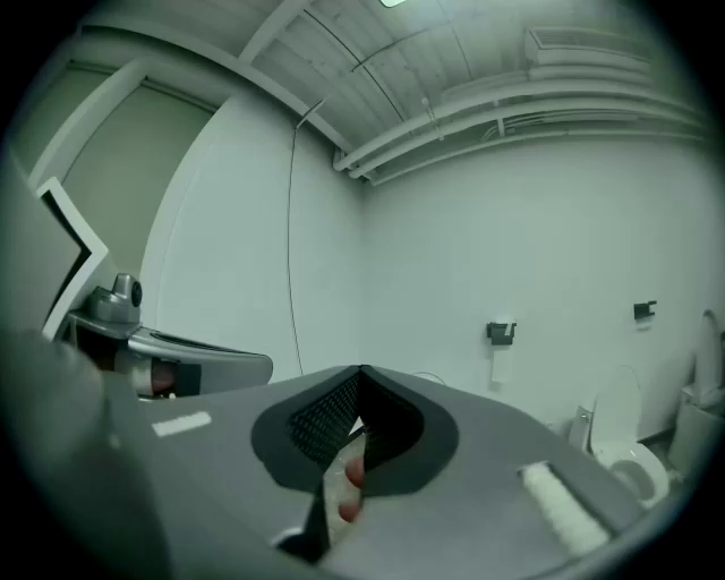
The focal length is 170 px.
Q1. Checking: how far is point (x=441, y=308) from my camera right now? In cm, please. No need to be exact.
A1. 119 cm

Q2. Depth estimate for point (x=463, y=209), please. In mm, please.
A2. 1154 mm

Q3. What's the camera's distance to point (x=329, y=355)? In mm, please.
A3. 1219 mm

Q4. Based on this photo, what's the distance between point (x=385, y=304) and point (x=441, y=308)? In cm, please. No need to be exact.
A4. 47 cm

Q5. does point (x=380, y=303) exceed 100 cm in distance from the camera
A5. yes

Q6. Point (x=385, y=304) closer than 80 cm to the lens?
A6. no

